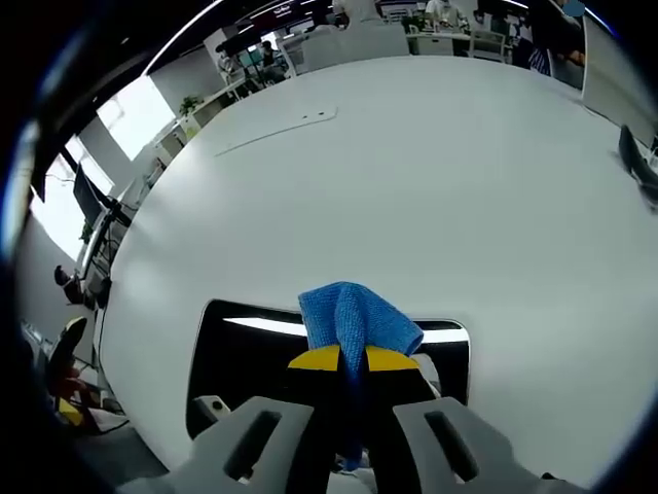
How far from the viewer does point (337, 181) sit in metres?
0.224

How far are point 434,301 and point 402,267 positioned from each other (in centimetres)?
3.5

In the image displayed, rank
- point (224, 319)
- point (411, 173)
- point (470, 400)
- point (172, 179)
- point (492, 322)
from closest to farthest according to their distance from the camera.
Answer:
point (470, 400), point (492, 322), point (224, 319), point (411, 173), point (172, 179)

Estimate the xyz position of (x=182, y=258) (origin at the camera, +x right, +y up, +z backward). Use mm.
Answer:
(-214, -10, -238)

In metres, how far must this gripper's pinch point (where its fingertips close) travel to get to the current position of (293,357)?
0.051

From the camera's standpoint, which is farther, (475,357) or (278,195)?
(278,195)

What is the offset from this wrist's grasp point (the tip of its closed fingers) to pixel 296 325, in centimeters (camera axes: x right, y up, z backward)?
(-4.3, 0.0, -2.4)

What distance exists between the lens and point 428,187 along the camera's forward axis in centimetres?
18.9

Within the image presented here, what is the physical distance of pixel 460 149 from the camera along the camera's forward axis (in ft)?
0.679

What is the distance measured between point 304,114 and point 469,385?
1.493ft

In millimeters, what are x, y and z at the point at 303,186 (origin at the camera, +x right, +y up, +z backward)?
(-41, 72, -234)

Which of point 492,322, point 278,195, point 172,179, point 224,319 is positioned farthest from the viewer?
point 172,179

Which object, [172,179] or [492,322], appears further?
[172,179]

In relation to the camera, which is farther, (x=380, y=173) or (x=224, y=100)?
(x=224, y=100)

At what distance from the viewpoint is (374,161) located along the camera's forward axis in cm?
22.7

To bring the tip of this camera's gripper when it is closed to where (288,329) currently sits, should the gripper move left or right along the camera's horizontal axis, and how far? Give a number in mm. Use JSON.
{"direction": "left", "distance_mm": 50}

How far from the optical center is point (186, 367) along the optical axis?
6.19 inches

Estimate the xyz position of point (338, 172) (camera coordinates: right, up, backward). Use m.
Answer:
(-0.001, 0.088, -0.231)

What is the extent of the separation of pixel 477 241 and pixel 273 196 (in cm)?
21.7

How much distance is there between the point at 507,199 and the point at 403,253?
12.5cm

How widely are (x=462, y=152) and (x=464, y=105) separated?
16.2cm

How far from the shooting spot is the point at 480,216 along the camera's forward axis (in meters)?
0.159

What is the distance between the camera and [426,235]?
0.166 meters

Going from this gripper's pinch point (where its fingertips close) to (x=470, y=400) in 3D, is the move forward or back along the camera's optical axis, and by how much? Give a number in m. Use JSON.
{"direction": "back", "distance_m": 0.032}

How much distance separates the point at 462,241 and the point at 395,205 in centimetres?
6.8

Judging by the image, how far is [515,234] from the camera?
0.142 m

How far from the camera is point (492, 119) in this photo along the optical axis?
227mm
